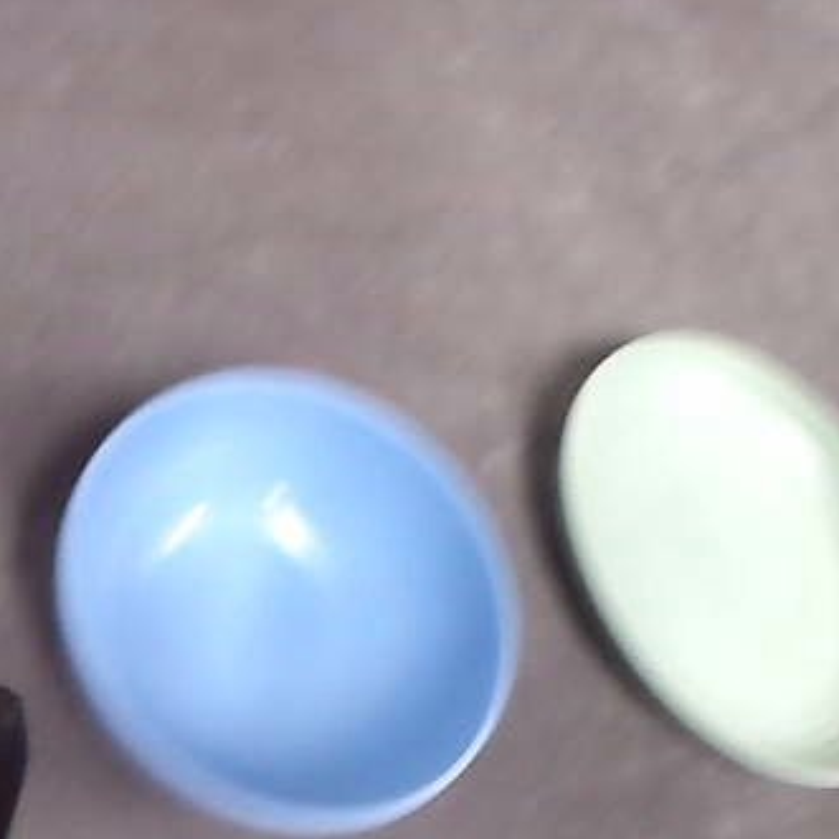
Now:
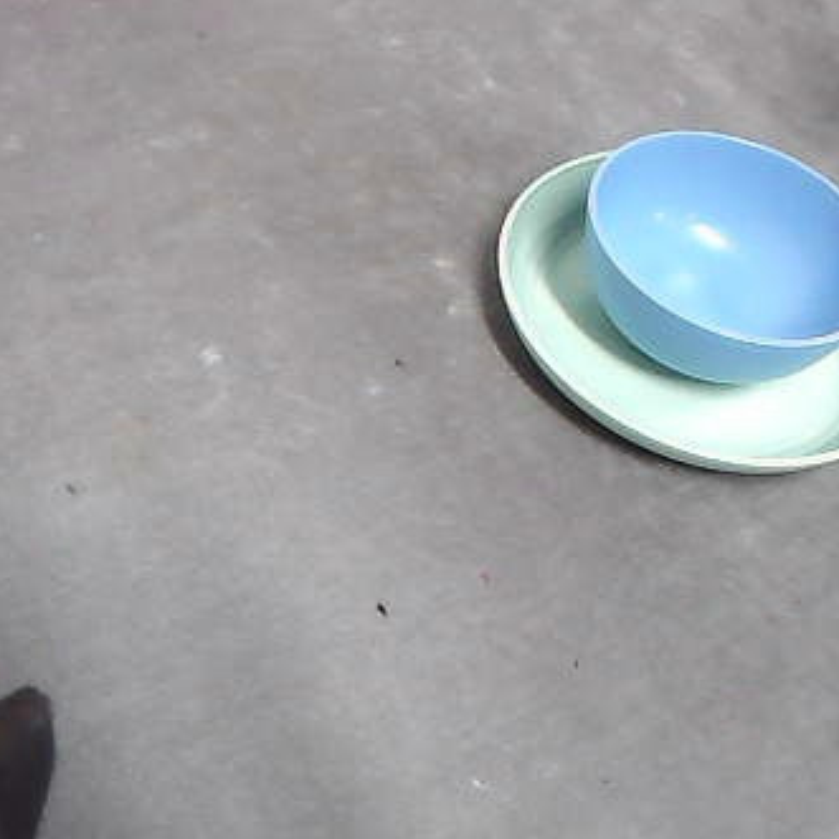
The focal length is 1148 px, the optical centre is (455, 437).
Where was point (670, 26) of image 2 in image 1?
[762, 203]
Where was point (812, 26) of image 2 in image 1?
out of view
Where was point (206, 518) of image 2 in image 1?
hidden
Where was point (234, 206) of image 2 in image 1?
[289, 253]
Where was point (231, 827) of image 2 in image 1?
out of view
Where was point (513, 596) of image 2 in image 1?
out of view
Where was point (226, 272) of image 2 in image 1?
[262, 334]
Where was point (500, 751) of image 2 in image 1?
out of view
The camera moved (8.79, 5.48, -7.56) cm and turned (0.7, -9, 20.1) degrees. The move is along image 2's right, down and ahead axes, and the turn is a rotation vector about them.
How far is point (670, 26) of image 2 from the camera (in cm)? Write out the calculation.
Same point in image 1: (762, 203)
Lens distortion: small
Corrected for the turn = (762, 203) rotated by (-0.7, 9, -20.1) degrees = (856, 78)
Disparity in x = 856 − 670 = 186 px
Pixels from centre = 856 − 455 = 401 px
Depth = (focal length × move right − pixels from centre × move ahead) / disparity = (1148 × 8.79 − 401 × (-7.56)) / 186 = (10090.92 − (-3031.56)) / 186 = 13122.48 / 186 = 70.6 cm
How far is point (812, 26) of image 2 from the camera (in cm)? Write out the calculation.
Same point in image 1: out of view, so can't triangulate
Depth ≈ 73.3 cm
